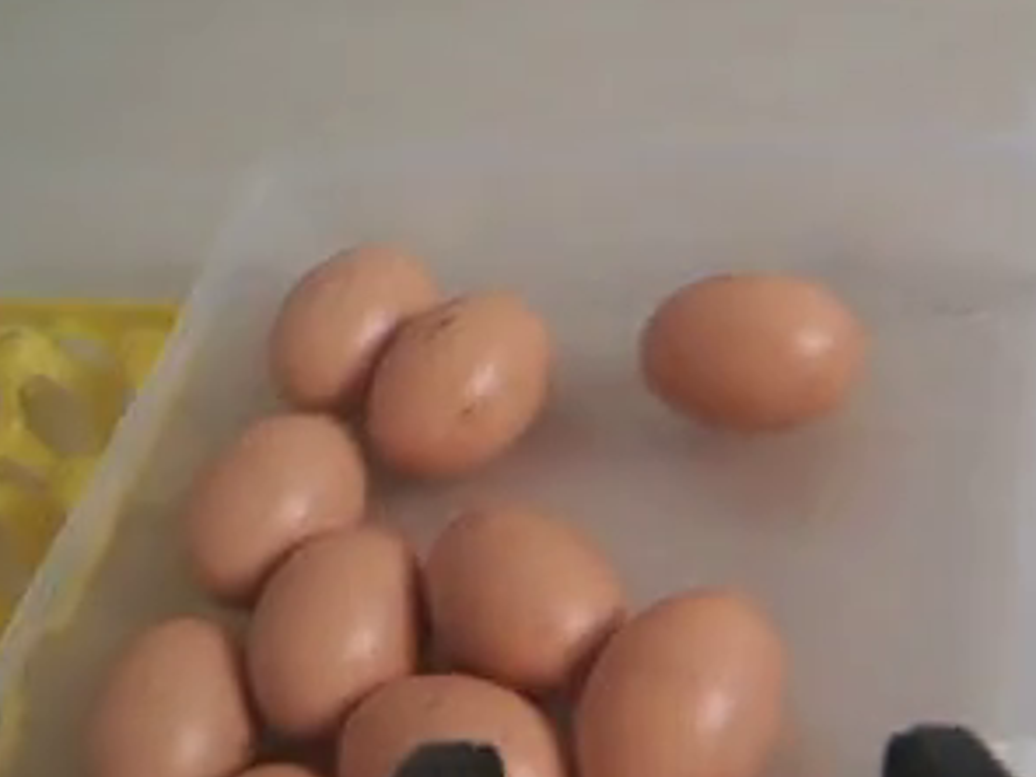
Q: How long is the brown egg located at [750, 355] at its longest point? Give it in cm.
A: 5.7 centimetres or so.
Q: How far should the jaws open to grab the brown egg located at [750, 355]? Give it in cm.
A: roughly 3.9 centimetres
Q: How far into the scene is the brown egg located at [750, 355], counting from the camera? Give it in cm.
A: It's roughly 42.7 centimetres from the lens.
